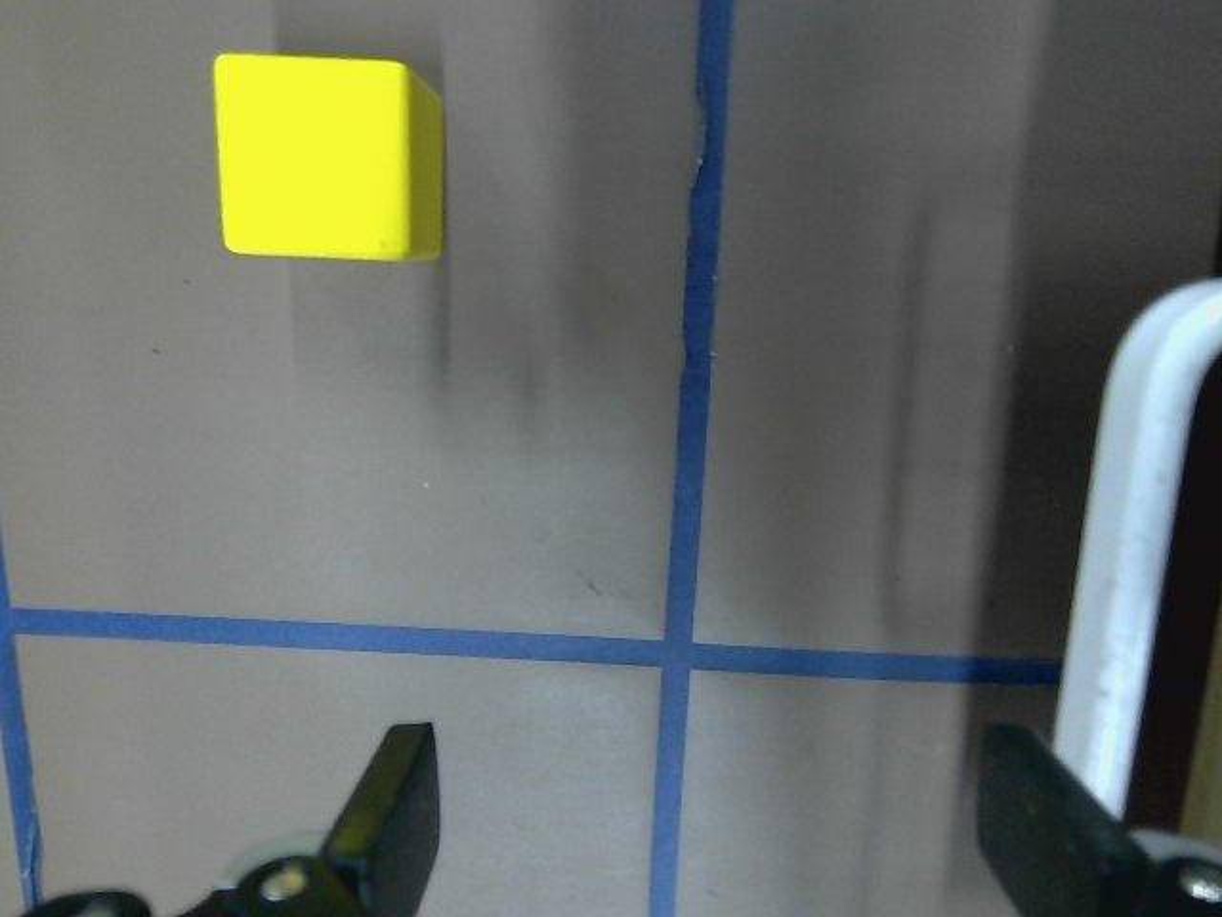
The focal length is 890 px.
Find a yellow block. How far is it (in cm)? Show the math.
Position in the image: (329, 142)
Endpoints: (328, 58), (328, 256)
Apparent size = 256 − 58 = 198 px
True size ≈ 4.8 cm
Distance = focal length × true size ÷ apparent size = 890 × 4.8 ÷ 198 = 21.6 cm
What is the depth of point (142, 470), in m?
0.299
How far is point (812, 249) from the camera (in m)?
0.283
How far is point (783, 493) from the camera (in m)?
0.303
